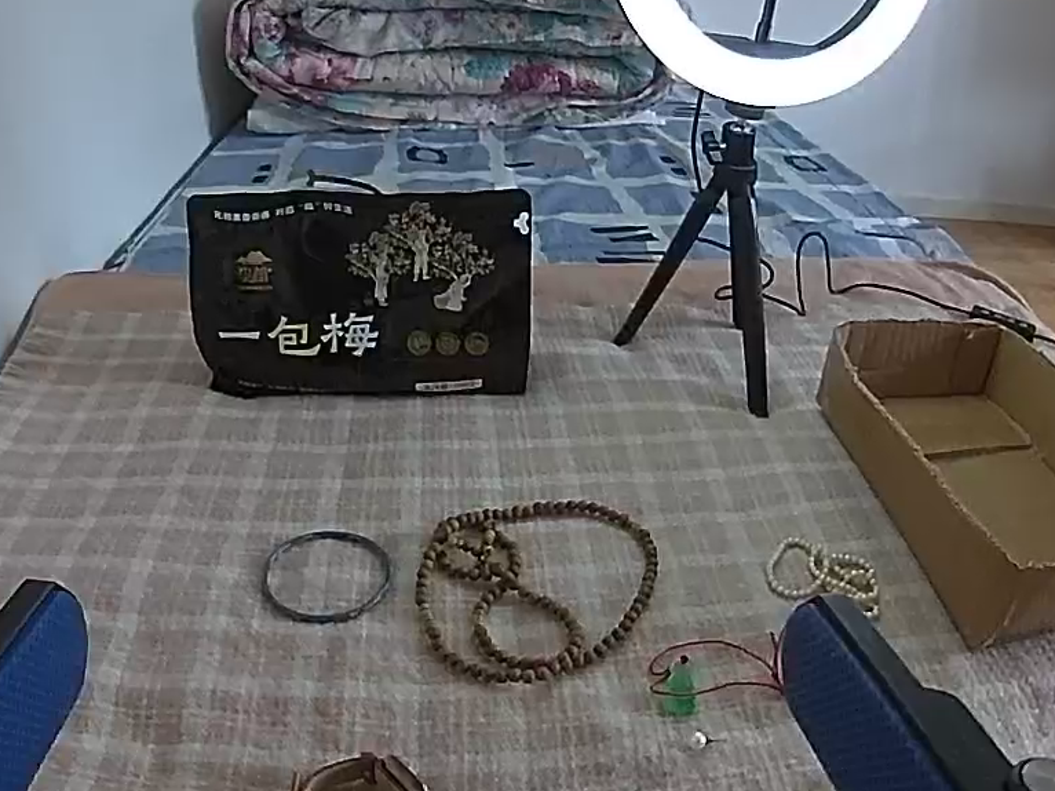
<question>Ignore everything else; how wide is the black snack bag?
[A] 3.3 in
[B] 2.0 in
[C] 5.5 in
[D] 1.2 in</question>
<answer>[C] 5.5 in</answer>
<question>I'd like the distance from the camera to the red-strapped watch.
[A] 8.2 in
[B] 5.3 in
[C] 3.4 in
[D] 12.7 in</question>
<answer>[D] 12.7 in</answer>
<question>If I'm looking through this camera, how far away is the black snack bag?
[A] 221.0 in
[B] 22.7 in
[C] 48.4 in
[D] 103.5 in</question>
<answer>[B] 22.7 in</answer>
